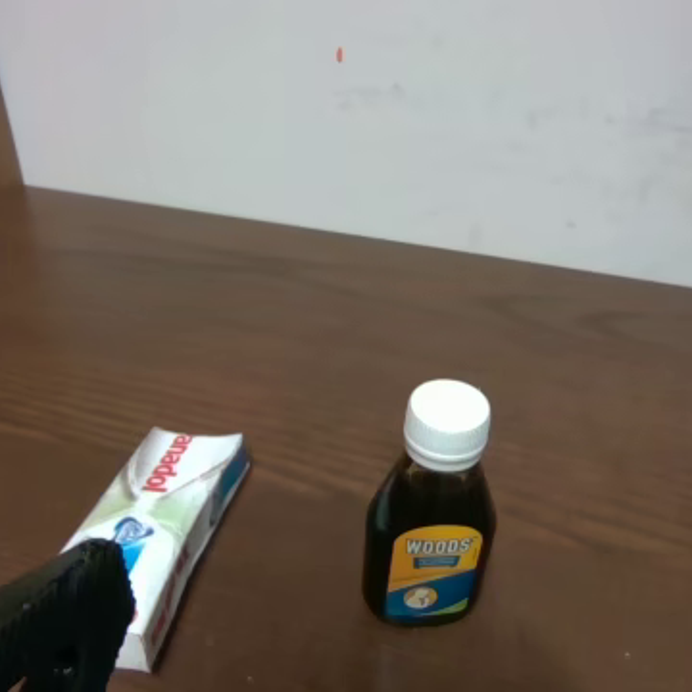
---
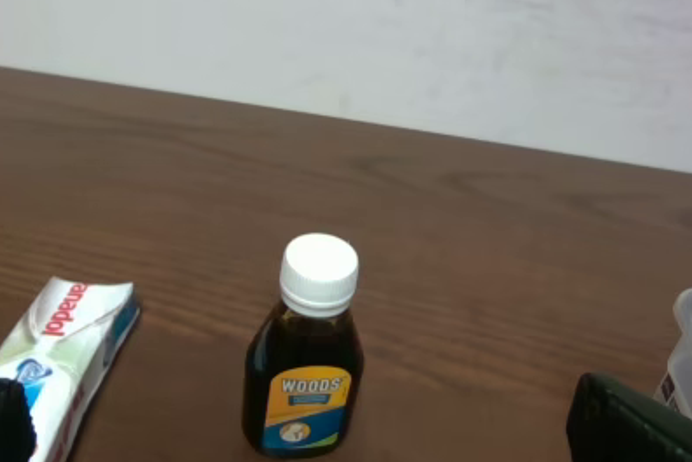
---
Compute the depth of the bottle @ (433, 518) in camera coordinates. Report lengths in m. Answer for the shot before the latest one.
Roughly 0.231 meters

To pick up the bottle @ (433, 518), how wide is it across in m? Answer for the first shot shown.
Roughly 0.046 meters

